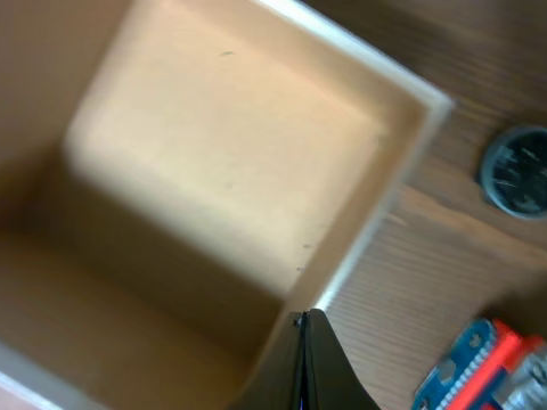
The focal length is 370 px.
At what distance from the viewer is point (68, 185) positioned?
255 mm

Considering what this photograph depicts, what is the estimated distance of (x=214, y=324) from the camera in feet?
0.82

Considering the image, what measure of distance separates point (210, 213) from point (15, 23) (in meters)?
0.14

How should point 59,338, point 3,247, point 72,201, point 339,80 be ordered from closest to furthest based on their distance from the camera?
1. point 59,338
2. point 339,80
3. point 3,247
4. point 72,201

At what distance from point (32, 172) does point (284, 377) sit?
0.24 meters

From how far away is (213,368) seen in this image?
0.23 metres

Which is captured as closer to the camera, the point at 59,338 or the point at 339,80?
the point at 59,338

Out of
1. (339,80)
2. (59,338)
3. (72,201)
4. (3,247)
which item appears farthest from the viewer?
(72,201)

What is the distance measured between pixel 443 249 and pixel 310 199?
9.2 cm

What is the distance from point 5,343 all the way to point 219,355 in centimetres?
11.6

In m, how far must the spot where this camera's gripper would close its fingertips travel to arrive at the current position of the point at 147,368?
0.14

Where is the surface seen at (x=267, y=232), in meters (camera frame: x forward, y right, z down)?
(0.242, -0.003, 0.018)

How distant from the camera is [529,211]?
19.9 cm

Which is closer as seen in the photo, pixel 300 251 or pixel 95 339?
pixel 95 339

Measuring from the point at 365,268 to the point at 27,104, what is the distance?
218 mm

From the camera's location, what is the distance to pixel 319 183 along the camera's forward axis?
23.5 centimetres

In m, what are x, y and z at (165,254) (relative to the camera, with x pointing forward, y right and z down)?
(0.251, -0.071, 0.033)

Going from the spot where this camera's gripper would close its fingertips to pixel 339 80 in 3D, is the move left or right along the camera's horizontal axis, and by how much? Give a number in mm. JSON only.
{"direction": "right", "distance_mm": 31}

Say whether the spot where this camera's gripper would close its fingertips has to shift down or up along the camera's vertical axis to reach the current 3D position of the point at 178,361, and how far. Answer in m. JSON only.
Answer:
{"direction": "down", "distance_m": 0.055}

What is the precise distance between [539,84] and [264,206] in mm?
187

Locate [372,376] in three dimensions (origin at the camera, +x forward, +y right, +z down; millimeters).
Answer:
(245, 67, 116)

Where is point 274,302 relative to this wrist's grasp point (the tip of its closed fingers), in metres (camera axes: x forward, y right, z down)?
(0.151, -0.006, 0.030)

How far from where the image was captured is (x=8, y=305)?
0.624ft

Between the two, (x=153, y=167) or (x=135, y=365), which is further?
(x=153, y=167)

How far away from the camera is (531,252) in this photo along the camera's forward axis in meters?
0.22

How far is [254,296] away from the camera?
0.809ft

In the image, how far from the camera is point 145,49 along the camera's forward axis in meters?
0.24
